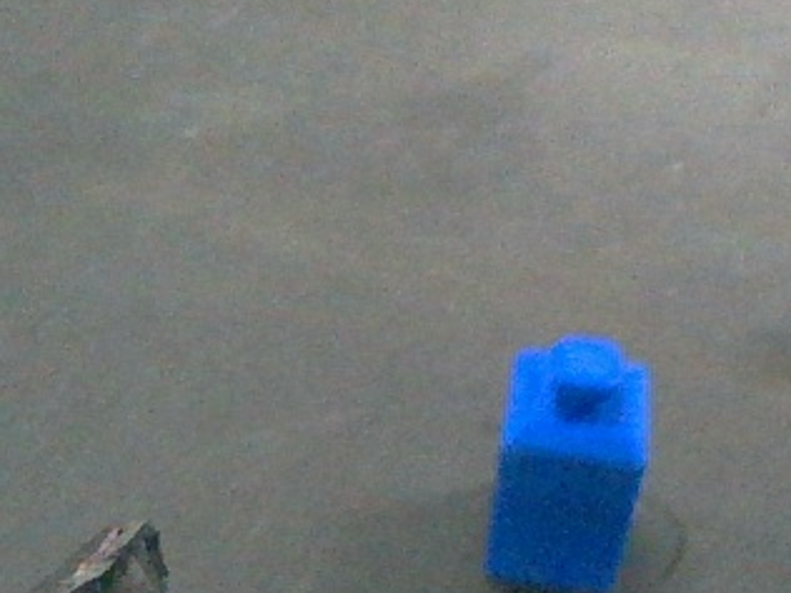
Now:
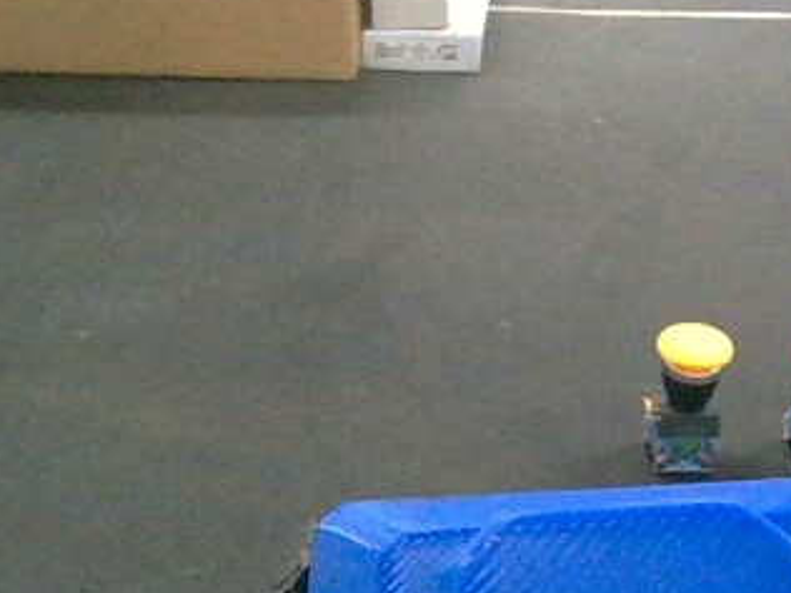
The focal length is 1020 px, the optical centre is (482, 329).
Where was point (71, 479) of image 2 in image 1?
[186, 296]
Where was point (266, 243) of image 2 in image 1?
[393, 50]
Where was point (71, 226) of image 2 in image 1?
[171, 11]
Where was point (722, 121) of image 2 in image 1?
out of view
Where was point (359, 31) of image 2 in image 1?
out of view
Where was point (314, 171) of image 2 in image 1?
out of view
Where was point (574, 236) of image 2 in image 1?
[743, 75]
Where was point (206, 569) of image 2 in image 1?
[350, 417]
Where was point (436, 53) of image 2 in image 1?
out of view
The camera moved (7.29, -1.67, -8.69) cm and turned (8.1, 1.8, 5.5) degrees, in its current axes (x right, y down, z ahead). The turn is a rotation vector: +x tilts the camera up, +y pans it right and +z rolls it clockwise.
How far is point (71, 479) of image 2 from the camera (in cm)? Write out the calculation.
Same point in image 1: (186, 296)
Lens distortion: small
Corrected for the turn = (186, 296) rotated by (-8.1, -1.8, -5.5) degrees = (154, 472)
Disparity in x = 154 - 71 = 83 px
Pixels from centre = 154 - 482 = -328 px
Depth = (focal length * move right - pixels from centre * move ahead) / disparity = (1020 * 7.29 - (-328) * (-8.69)) / 83 = (7435.8 - 2850.32) / 83 = 4585.48 / 83 = 55.2 cm
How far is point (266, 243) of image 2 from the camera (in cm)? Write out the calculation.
Same point in image 1: (393, 50)
Lens distortion: small
Corrected for the turn = (393, 50) rotated by (-8.1, -1.8, -5.5) degrees = (345, 210)
Disparity in x = 345 - 266 = 79 px
Pixels from centre = 345 - 482 = -137 px
Depth = (focal length * move right - pixels from centre * move ahead) / disparity = (1020 * 7.29 - (-137) * (-8.69)) / 79 = (7435.8 - 1190.53) / 79 = 6245.27 / 79 = 79.1 cm
